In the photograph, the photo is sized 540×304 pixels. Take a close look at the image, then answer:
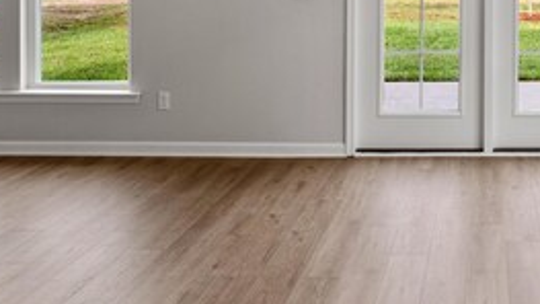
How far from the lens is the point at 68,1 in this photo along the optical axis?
709cm

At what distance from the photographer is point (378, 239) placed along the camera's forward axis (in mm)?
4692

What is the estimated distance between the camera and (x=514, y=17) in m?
6.54

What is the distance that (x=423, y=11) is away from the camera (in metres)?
6.65

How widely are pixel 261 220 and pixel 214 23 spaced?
2.09 metres

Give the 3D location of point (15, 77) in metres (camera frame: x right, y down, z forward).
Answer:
(-1.75, -0.53, 7.06)

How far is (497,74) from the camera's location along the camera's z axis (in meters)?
6.60

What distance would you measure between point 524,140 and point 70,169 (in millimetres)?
3041

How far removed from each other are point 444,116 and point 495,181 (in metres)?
0.95

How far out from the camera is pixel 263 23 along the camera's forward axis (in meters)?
6.73

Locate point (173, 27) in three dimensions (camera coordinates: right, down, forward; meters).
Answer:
(-0.66, -0.86, 6.83)

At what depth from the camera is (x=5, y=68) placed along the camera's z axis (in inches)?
279

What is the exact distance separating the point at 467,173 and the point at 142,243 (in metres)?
2.33

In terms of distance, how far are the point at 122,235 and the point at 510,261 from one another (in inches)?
73.9

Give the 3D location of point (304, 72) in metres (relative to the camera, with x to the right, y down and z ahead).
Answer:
(0.24, -0.54, 6.73)

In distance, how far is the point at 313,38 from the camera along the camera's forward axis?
669 cm

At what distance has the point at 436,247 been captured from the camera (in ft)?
14.8

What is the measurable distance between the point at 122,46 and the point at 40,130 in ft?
2.66
